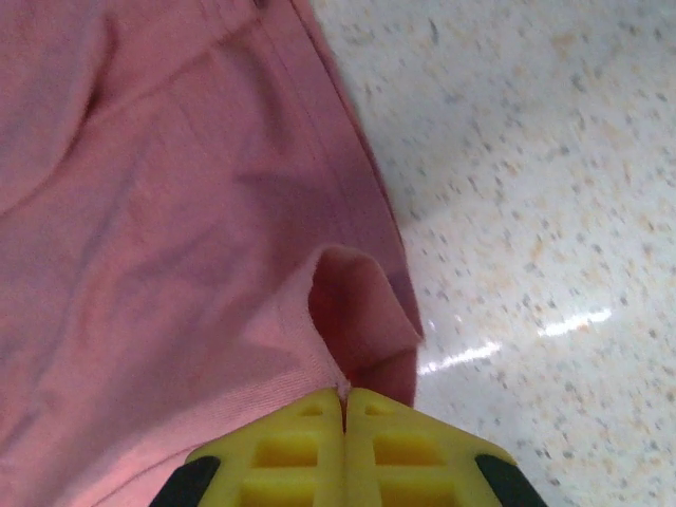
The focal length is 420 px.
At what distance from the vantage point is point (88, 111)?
192mm

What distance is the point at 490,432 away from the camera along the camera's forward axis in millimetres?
187

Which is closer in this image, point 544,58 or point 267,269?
point 544,58

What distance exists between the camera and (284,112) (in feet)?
0.573

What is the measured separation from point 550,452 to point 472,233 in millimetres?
105

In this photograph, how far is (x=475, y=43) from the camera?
0.495 feet

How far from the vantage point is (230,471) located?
0.060 metres

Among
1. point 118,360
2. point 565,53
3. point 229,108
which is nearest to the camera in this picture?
point 565,53

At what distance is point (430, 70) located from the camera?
157mm

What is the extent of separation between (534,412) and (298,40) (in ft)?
0.612

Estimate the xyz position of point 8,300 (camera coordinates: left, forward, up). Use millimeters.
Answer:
(191, 236, -25)

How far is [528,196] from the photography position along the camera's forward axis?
160 mm

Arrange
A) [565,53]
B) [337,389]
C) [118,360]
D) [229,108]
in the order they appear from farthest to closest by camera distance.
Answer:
[118,360]
[229,108]
[565,53]
[337,389]

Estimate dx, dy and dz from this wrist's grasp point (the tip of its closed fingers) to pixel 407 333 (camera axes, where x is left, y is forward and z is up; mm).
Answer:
(-25, 66, 6)

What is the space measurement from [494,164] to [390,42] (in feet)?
0.203

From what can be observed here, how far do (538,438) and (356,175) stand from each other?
0.462 feet

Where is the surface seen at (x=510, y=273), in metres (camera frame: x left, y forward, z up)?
(-0.070, 0.168, -0.006)

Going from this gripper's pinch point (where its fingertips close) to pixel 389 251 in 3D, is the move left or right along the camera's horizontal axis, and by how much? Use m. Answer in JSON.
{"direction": "right", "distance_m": 0.020}

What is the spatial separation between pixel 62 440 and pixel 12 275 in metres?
0.104

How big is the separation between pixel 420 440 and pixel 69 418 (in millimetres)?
254

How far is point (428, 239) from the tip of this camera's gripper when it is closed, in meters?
0.098

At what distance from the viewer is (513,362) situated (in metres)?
0.177

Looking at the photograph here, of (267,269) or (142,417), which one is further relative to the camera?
(142,417)

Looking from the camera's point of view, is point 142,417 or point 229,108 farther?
point 142,417

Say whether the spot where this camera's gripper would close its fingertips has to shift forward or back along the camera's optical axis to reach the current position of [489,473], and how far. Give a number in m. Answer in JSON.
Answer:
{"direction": "back", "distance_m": 0.035}

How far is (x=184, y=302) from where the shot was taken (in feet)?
0.680

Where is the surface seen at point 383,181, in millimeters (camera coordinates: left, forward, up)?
(-18, 172, 32)
